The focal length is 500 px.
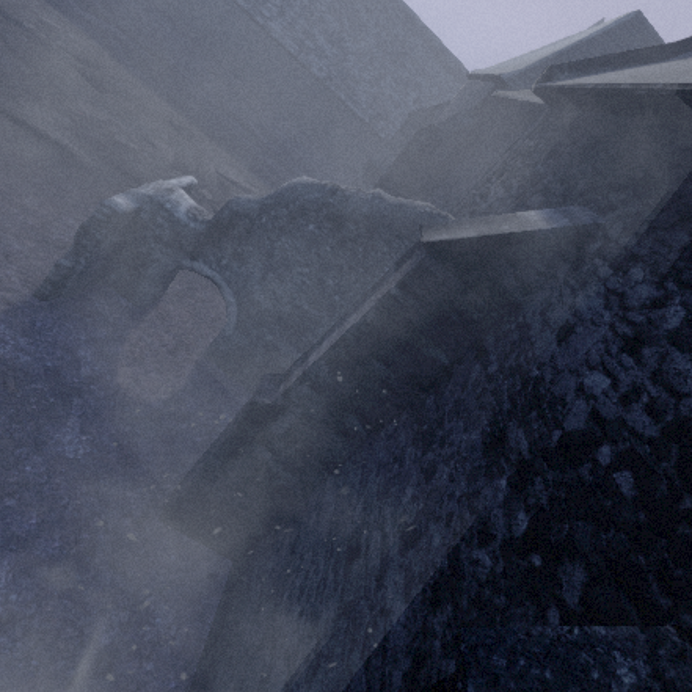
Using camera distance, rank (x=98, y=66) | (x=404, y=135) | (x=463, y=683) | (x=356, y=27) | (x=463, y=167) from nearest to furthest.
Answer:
(x=463, y=683) < (x=463, y=167) < (x=98, y=66) < (x=404, y=135) < (x=356, y=27)

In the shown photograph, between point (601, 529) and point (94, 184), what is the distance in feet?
38.1

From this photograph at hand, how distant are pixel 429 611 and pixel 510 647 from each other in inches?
84.8

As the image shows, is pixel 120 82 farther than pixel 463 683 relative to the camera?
Yes

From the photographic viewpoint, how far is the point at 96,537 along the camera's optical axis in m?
5.80

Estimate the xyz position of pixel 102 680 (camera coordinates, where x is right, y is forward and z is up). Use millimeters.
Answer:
(-2290, 4882, -3177)

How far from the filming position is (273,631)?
4.53 m

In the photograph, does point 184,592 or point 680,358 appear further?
point 184,592

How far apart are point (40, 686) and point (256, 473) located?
8.59 feet

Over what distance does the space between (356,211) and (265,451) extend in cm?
403

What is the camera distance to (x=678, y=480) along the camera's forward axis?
86.4 inches

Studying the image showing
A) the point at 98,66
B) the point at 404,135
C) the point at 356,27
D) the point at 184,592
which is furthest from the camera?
the point at 356,27

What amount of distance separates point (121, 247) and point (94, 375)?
7.58 feet

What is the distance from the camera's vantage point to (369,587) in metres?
3.72

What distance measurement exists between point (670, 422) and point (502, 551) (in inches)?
45.6

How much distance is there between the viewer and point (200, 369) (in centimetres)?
897

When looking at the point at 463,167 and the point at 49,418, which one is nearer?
the point at 49,418

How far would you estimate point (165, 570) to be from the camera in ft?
19.8

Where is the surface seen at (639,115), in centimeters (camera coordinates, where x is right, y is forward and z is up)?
(288, 477, 225)

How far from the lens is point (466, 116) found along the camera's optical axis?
50.0 feet

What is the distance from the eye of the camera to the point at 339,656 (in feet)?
11.5

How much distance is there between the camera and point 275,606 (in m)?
4.82

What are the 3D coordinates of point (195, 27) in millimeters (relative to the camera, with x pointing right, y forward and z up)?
(-7949, 27811, 17019)
